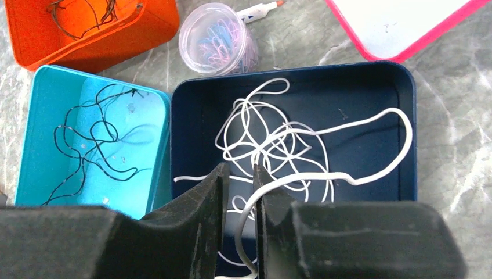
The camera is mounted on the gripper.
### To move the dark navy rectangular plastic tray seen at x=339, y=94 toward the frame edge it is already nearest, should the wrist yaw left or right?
left

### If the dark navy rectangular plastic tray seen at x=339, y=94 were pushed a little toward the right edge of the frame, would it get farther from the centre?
yes

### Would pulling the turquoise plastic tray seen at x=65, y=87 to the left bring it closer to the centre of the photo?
no

